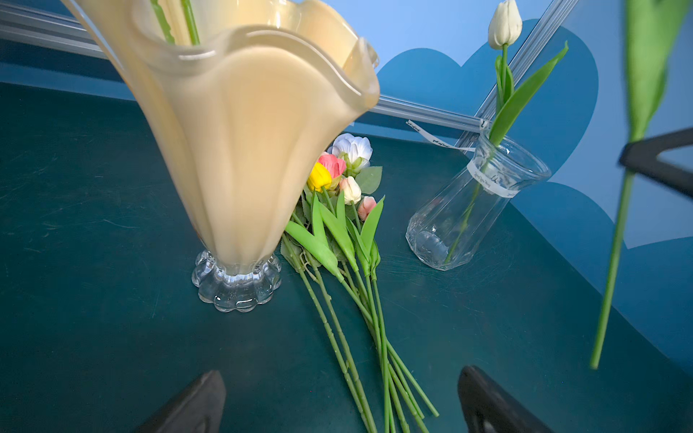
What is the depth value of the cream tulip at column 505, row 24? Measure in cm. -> 27.3 cm
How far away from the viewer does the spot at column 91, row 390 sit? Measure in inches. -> 6.9 in
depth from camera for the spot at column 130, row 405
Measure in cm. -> 17.8 cm
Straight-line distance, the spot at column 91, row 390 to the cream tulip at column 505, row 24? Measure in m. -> 0.501 m
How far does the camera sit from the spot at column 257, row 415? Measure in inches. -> 7.8 in
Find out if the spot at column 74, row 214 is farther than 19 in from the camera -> no
